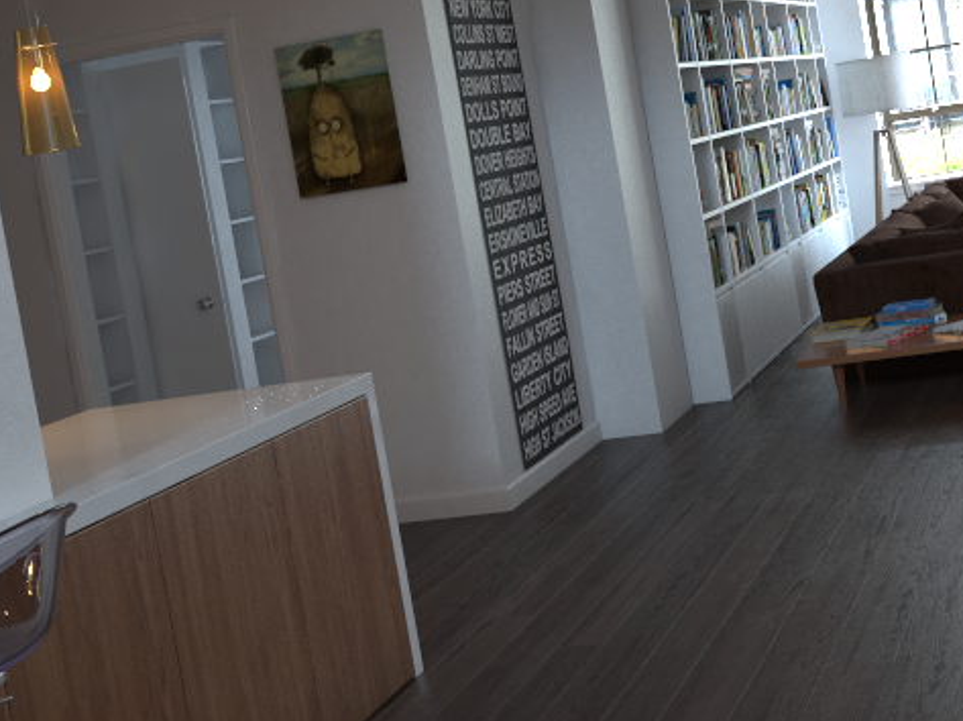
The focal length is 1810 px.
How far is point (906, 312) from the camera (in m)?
8.444
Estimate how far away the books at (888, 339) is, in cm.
808.8
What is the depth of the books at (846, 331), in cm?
848.1
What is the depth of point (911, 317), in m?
8.440
